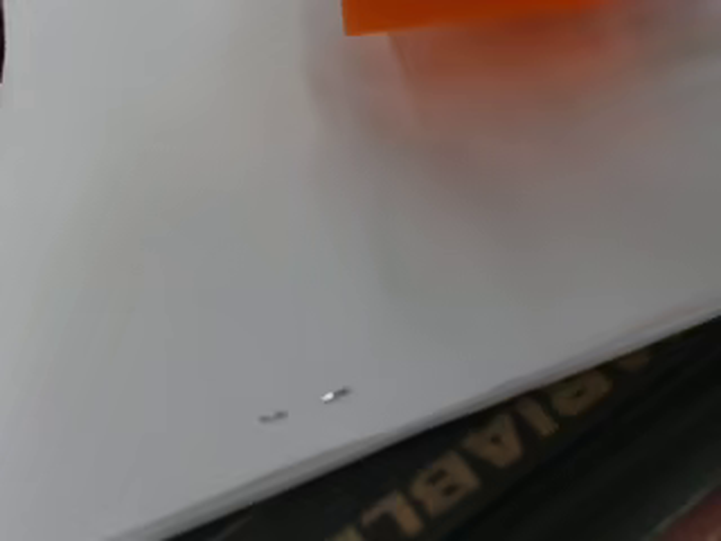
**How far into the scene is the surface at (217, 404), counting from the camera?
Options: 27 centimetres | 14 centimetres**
27 centimetres

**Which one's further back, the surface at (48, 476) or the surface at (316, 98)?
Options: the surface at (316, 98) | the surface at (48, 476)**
the surface at (316, 98)

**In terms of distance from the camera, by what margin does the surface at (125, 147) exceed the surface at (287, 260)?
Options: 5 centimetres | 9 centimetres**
9 centimetres

